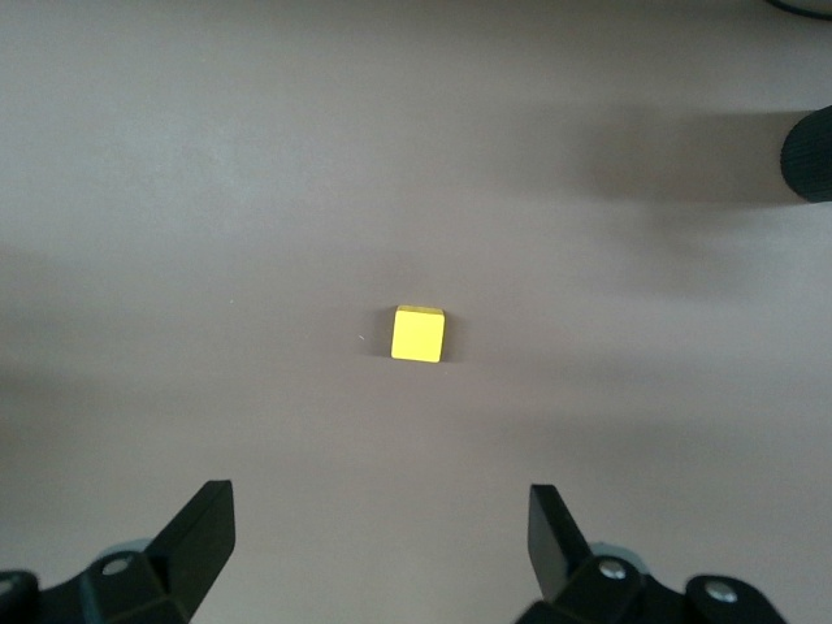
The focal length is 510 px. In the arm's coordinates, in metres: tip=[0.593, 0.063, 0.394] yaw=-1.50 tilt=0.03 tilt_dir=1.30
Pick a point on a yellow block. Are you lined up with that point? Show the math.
Yellow block: at (420, 325)
Where the gripper would land: (413, 336)
Offset right in the image ≈ 0.007 m
Offset up in the image ≈ 0.012 m
Image right, in the arm's axes = (cos(yaw), sin(yaw)) = (cos(-1.50), sin(-1.50)) = (0.071, -0.997)
Image up, in the arm's axes = (-sin(yaw), cos(yaw)) = (0.997, 0.071)
Move = offset right * image right + offset up * image up = 0.007 * (0.071, -0.997) + 0.012 * (0.997, 0.071) = (0.012, -0.006) m
Target = tip + move = (0.593, 0.063) + (0.012, -0.006) = (0.605, 0.057) m
Distance to move = sqrt(0.012^2 + (-0.006)^2) = 0.013 m
Lined up (within 0.02 m)? 0.013 < 0.02, so yes
